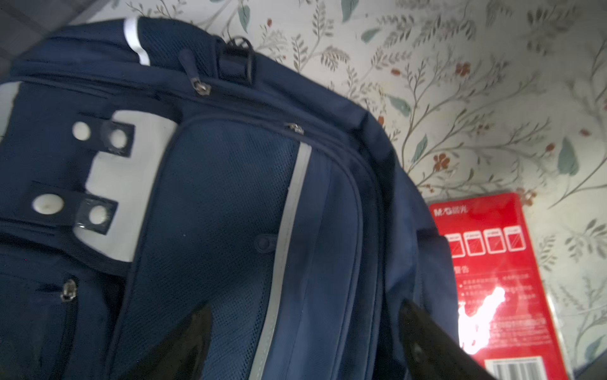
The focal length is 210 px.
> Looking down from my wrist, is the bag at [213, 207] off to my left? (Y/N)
Y
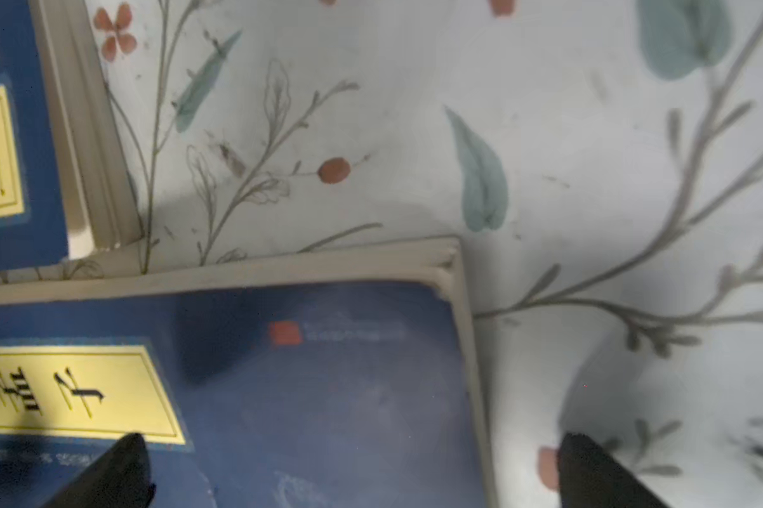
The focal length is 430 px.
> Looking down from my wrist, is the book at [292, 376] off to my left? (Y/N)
Y
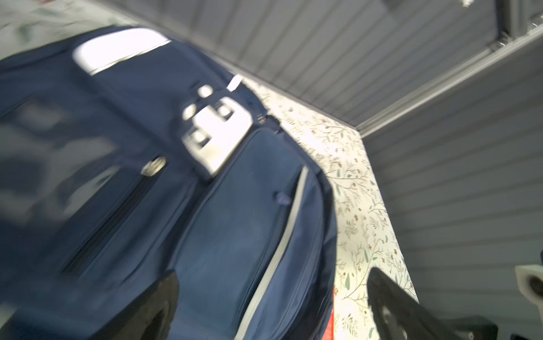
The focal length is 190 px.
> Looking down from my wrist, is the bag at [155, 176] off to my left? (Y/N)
Y
